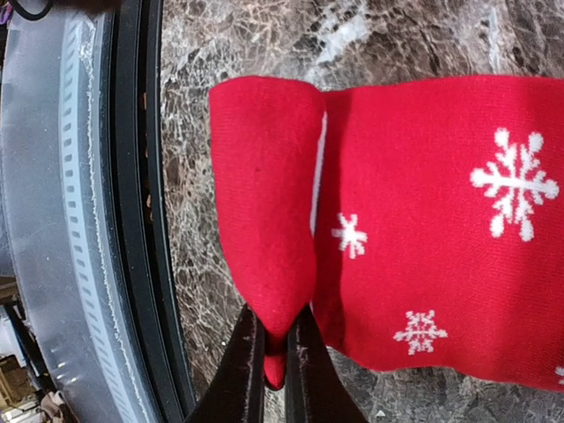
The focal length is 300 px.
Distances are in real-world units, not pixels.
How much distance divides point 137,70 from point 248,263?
11.7 cm

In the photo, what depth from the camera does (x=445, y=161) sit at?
6.1cm

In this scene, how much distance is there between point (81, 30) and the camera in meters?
0.152

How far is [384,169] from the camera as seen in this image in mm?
69

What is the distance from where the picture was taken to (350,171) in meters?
0.074

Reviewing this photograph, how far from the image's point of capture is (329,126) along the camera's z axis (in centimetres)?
7.5

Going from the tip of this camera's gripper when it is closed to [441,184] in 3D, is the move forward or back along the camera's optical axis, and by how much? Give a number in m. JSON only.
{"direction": "back", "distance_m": 0.019}

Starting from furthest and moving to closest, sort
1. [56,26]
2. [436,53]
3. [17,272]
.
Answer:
[17,272], [56,26], [436,53]

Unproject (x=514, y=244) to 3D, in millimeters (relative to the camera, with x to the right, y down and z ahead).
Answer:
(55, 7, 53)

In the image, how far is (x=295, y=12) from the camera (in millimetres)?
82

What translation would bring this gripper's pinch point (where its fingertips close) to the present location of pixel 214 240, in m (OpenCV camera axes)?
(-0.024, -0.019, 0.034)

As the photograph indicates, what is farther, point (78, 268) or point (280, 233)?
point (78, 268)

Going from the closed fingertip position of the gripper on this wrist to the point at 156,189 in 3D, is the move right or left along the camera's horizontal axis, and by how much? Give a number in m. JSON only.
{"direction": "left", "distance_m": 0.054}

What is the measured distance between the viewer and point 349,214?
0.075 meters

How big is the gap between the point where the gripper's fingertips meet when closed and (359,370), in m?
0.038

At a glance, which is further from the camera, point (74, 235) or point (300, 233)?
point (74, 235)

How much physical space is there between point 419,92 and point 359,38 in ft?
0.086

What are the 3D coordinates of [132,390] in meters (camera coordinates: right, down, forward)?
(-0.107, 0.136, 0.186)

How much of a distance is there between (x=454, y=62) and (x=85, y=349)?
32.7 centimetres

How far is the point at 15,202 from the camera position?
1.026 feet

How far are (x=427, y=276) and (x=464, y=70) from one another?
5.3 cm

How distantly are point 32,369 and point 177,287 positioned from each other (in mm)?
695

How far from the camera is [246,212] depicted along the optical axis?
0.069 meters

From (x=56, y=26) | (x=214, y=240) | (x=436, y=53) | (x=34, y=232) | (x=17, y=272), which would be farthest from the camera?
(x=17, y=272)

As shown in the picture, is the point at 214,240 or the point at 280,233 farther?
the point at 214,240

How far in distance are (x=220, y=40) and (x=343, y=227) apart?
0.080m

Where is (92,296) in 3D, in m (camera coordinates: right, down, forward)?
(-0.130, 0.061, 0.187)
